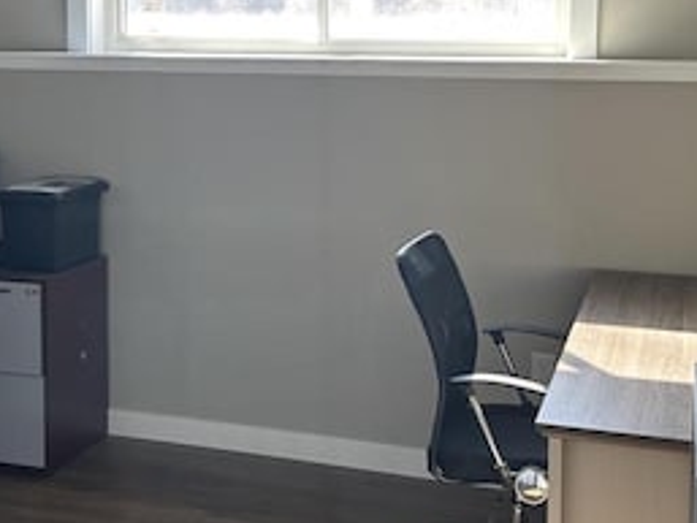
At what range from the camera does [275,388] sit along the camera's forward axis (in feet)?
14.4

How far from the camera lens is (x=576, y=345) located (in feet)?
10.3

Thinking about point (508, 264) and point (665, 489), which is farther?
point (508, 264)

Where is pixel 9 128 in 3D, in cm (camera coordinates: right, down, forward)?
(-136, -53, 450)

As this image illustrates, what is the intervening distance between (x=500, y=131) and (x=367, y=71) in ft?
1.67

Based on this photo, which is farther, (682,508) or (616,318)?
(616,318)

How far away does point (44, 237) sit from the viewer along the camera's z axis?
161 inches

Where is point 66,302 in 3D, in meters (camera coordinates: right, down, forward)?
(-1.03, 0.15, 4.15)

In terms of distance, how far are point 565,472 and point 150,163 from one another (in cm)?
231

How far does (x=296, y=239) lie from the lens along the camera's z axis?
426 centimetres

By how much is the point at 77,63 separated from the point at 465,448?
2.19 meters

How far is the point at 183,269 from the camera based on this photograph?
4.41m

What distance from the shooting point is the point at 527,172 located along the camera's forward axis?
4003 millimetres

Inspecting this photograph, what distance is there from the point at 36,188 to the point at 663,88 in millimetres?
2217

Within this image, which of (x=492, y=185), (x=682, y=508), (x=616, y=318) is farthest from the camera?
(x=492, y=185)

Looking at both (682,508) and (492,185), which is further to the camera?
(492,185)

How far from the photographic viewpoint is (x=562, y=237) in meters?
4.02

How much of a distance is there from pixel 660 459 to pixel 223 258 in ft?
7.17

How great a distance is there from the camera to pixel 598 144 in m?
3.93

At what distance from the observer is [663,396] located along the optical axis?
2.76 meters

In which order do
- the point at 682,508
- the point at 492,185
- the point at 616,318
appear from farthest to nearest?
the point at 492,185 > the point at 616,318 > the point at 682,508

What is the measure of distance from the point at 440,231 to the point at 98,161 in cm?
136

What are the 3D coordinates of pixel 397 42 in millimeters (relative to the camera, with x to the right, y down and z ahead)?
(180, -815, 4221)
